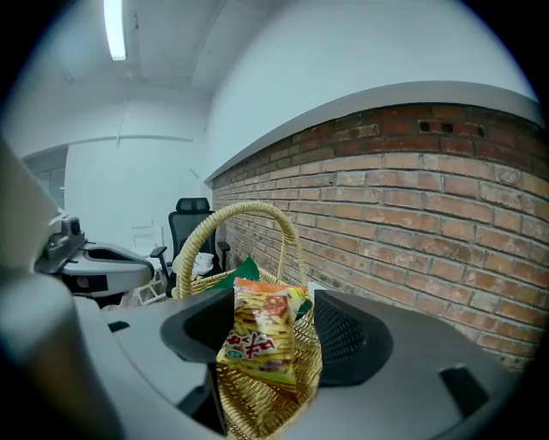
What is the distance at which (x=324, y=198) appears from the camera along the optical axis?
50.5 centimetres

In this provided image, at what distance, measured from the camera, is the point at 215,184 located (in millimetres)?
1780

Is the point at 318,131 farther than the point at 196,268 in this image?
No

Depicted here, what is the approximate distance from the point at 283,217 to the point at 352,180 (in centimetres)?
41.5

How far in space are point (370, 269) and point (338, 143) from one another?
48.6 cm

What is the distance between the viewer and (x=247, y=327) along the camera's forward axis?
85 mm

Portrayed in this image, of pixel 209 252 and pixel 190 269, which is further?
pixel 209 252

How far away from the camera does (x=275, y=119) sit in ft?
1.583

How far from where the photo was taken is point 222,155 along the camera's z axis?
1052 mm

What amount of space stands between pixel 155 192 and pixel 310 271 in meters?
2.308

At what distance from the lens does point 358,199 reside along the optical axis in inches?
15.76

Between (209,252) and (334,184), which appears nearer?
(334,184)

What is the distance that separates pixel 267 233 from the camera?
0.838 m

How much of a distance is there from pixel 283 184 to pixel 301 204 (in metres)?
0.169

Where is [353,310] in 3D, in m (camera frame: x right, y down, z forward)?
(0.042, 0.042, 0.053)

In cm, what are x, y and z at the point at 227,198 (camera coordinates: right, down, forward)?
(-49.1, -32.5, 139.0)

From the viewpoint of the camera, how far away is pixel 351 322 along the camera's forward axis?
0.161ft

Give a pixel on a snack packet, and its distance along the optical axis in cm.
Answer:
[262,335], 8.2 cm
